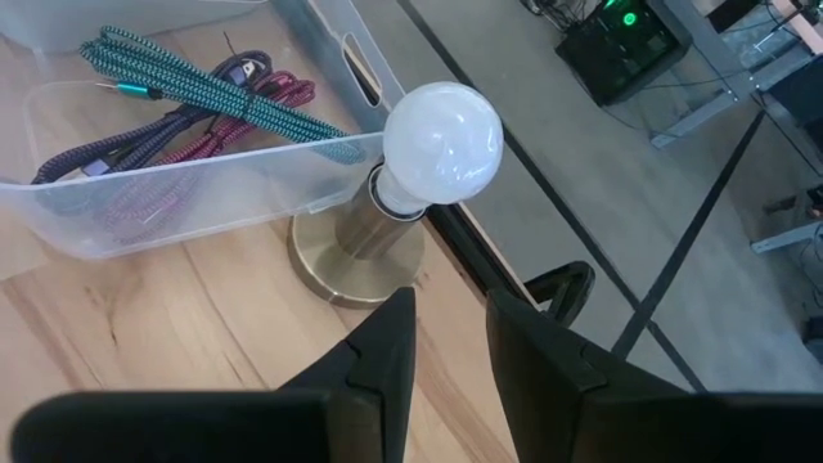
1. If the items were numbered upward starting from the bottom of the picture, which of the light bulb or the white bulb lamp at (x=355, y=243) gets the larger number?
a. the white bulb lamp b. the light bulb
b
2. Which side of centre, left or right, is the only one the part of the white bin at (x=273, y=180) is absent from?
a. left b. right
b
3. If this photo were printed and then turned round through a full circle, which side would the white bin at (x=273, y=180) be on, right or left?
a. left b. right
a
